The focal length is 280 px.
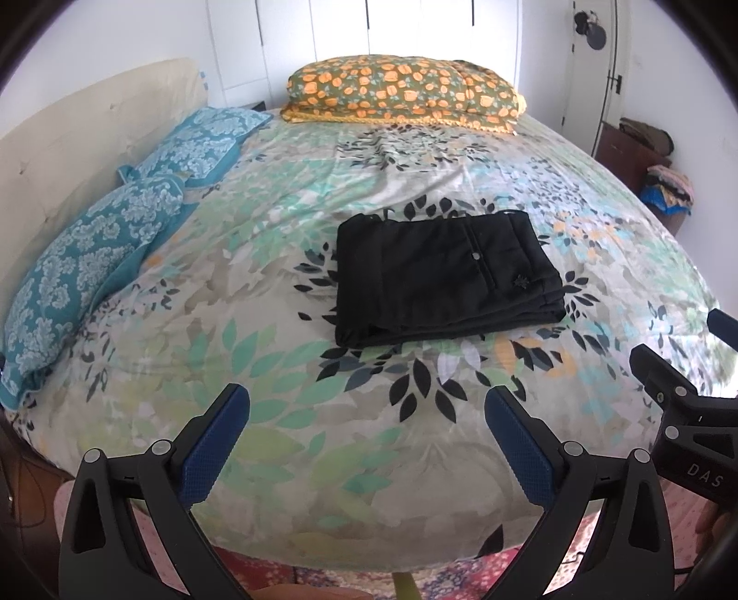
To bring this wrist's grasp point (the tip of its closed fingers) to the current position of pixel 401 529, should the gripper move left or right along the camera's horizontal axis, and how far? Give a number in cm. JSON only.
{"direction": "right", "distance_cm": 3.3}

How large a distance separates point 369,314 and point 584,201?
0.669 m

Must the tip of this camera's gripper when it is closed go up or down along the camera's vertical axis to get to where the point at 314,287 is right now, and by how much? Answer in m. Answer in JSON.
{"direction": "up", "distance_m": 0.062}

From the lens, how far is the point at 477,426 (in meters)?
0.260

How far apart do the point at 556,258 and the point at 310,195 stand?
20.38 inches

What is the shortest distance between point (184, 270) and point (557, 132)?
11.460 ft

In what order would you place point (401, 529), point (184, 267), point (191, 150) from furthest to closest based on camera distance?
point (191, 150) → point (184, 267) → point (401, 529)

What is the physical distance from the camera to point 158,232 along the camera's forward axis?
53.6 cm

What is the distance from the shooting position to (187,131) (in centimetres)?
82.8

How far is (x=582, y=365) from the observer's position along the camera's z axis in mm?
283

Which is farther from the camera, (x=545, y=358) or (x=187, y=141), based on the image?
(x=187, y=141)

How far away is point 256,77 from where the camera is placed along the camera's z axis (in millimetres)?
1538

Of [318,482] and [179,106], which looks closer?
[318,482]

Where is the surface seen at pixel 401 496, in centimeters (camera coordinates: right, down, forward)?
(3.4, 17.8, 22.1)

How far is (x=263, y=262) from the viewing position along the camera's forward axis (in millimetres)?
464

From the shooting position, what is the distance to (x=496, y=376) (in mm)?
294

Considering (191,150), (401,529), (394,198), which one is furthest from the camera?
(191,150)

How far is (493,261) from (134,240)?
0.738 meters

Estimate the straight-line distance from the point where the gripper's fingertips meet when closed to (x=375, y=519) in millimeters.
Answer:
179

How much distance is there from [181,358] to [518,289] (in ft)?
1.519

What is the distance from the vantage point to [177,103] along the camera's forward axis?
86.5 centimetres

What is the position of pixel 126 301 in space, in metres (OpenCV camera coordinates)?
(-0.478, -0.008, 0.421)

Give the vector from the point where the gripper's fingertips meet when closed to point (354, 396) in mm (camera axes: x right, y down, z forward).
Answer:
(-12, 63, 165)

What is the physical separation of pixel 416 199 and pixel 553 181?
0.430m

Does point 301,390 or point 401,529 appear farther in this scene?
point 301,390

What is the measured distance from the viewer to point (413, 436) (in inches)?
10.29

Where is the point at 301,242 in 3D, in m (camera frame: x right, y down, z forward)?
(-0.114, -0.112, 0.491)
